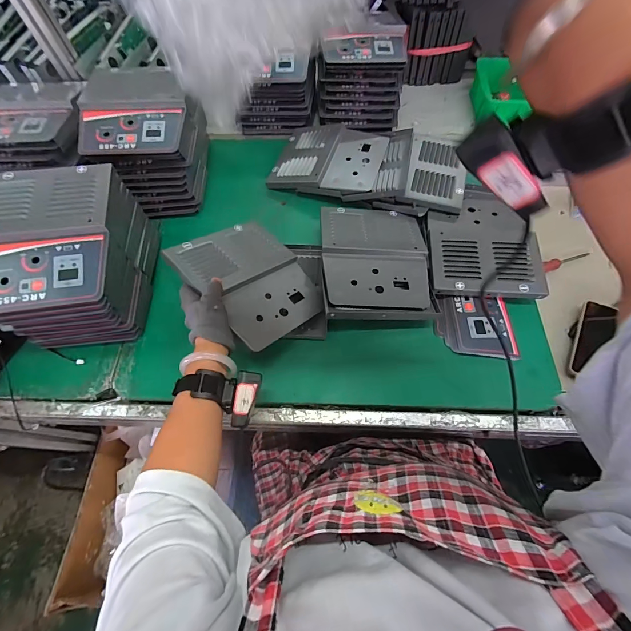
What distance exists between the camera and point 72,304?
0.438 m

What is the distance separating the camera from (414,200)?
0.608 m

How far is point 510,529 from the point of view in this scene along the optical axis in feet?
0.689

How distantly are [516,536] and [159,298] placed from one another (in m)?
0.572

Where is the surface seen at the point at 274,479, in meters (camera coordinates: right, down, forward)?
(-0.076, 0.302, 0.600)

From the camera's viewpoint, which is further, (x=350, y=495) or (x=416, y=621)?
(x=350, y=495)

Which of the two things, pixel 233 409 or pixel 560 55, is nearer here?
pixel 560 55

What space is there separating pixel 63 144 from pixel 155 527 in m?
0.628

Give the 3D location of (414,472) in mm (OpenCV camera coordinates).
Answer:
(85, 136, 282)

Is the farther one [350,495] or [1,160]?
[1,160]

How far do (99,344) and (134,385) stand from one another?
0.341 ft

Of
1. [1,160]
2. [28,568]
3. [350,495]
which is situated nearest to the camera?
[350,495]

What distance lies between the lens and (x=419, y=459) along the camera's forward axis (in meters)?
0.423

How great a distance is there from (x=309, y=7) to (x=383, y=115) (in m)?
0.245

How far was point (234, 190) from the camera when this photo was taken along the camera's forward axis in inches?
26.53

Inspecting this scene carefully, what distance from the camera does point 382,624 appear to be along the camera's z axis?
0.187 metres

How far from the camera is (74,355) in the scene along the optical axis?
53.3 cm

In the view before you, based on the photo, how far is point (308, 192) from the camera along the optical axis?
648 mm

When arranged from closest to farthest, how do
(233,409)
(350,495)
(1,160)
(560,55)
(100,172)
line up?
(560,55), (350,495), (233,409), (100,172), (1,160)

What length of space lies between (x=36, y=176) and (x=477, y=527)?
2.200 feet

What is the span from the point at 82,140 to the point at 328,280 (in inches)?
18.64

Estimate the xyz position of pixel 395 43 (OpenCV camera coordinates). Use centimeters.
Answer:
(16.0, -54.4, 65.2)

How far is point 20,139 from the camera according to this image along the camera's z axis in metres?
0.550
